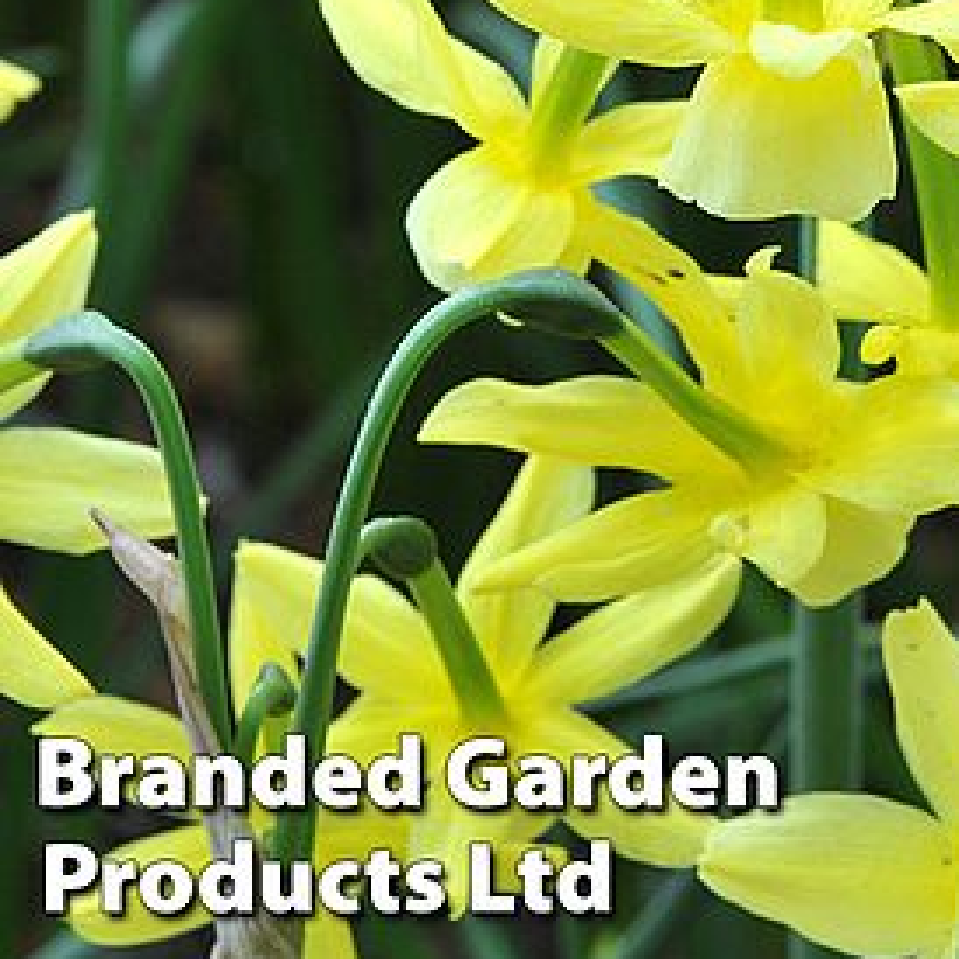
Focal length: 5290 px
Can you tell how far the daffodil petal at [586, 1] is from the camera in millimetres? Answer: about 338 millimeters
Judging from the image, how far is the curved stem at [365, 467] from the yellow daffodil flower at [726, 22] in millimetres? Answer: about 37 millimeters
Can you estimate how far the daffodil petal at [586, 1] is from the point at [607, 624] in millimetres? Answer: about 59 millimeters
The curved stem at [365, 467] — depth in millimetres? Answer: about 344 millimeters
depth of the point at [190, 621]
Answer in millimetres. Answer: about 352 millimeters
Need depth of the yellow daffodil flower at [726, 22] from the camera. Answer in millimetres. Answer: about 345 millimeters
Estimate the distance from the camera to the point at [607, 624]. Answer in millimetres. Answer: about 377 millimeters
